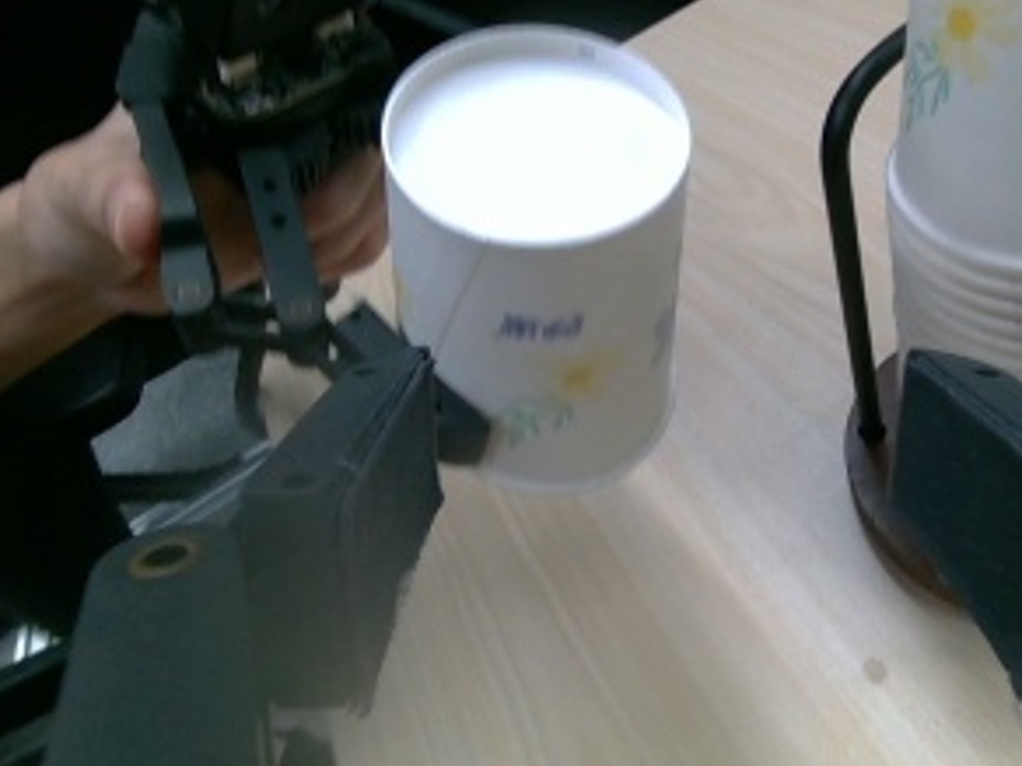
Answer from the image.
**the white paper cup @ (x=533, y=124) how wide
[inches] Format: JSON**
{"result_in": 2.0}

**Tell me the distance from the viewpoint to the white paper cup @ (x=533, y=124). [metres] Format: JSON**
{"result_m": 0.135}

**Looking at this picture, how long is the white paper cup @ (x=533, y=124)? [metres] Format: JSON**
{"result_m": 0.094}

